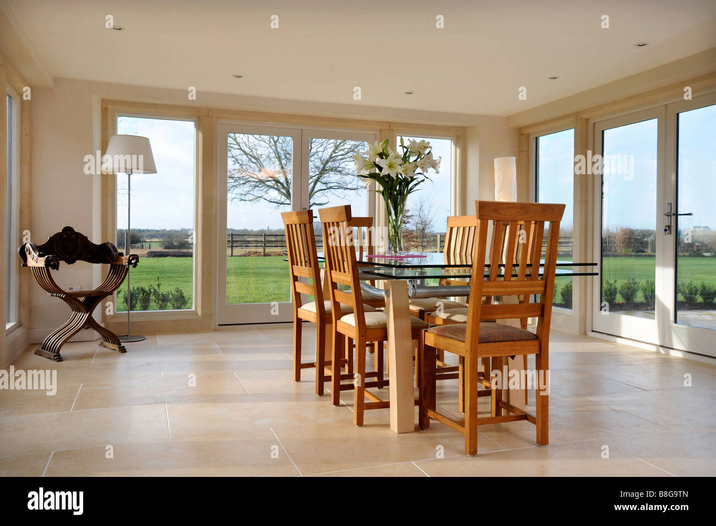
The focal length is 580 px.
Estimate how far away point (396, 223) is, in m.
3.564
